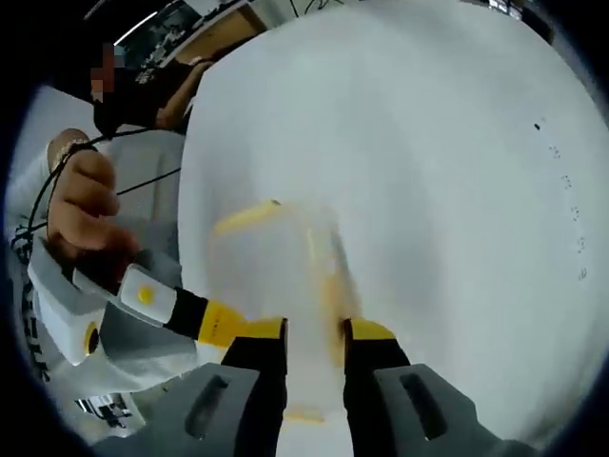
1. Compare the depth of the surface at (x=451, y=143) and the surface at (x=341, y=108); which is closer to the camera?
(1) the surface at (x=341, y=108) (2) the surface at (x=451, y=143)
2
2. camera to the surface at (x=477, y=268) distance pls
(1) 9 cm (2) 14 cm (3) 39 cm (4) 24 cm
2
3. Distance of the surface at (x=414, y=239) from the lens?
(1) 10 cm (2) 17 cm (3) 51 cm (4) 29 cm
2
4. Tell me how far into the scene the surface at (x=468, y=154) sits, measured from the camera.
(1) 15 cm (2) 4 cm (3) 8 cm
1
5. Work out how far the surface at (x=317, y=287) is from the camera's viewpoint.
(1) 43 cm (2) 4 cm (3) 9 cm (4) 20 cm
4
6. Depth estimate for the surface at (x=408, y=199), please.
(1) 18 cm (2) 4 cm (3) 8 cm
1
